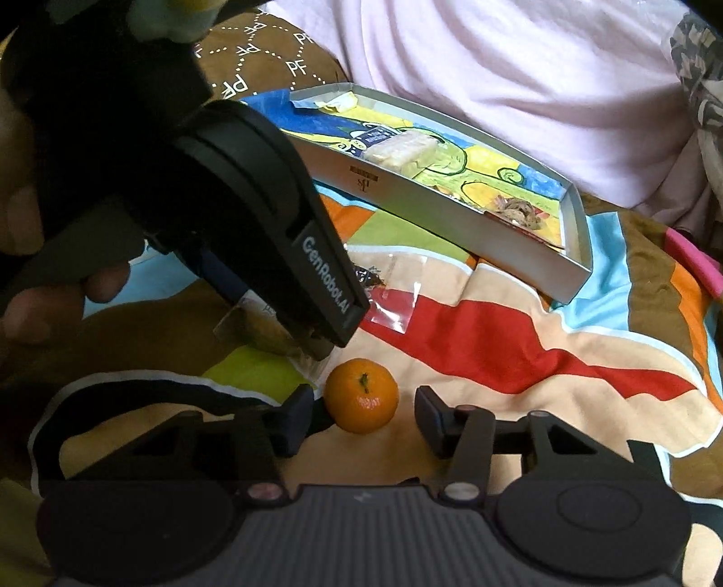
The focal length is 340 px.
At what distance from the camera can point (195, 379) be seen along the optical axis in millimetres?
146

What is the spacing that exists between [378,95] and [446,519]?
1.647 feet

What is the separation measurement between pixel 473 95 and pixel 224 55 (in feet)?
1.119

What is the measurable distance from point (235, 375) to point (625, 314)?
27.5cm

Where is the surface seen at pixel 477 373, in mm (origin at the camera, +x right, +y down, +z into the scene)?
(66, 34, 186)

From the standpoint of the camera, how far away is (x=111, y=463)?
0.172ft

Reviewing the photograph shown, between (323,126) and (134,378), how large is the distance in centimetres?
34.3

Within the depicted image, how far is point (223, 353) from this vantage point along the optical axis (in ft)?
0.542

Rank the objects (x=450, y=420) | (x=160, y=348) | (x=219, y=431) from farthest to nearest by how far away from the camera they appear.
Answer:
(x=160, y=348), (x=450, y=420), (x=219, y=431)

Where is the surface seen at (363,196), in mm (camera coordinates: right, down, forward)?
(-1, -91, 250)

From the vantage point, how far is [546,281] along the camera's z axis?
0.713 feet

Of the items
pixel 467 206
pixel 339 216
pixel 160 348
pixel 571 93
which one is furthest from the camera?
pixel 571 93

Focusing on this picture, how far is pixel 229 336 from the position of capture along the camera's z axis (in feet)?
0.571

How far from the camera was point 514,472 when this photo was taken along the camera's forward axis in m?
0.106

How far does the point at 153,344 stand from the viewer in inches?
5.73

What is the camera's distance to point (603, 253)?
27.7cm

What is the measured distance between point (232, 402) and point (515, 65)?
53.1 cm

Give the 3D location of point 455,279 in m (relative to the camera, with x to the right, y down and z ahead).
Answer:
(0.063, -0.024, 0.227)

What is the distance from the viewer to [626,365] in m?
0.175

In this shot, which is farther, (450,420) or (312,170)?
(312,170)

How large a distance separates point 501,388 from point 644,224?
284 mm

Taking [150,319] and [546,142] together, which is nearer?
[150,319]

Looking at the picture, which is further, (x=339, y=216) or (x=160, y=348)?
(x=339, y=216)
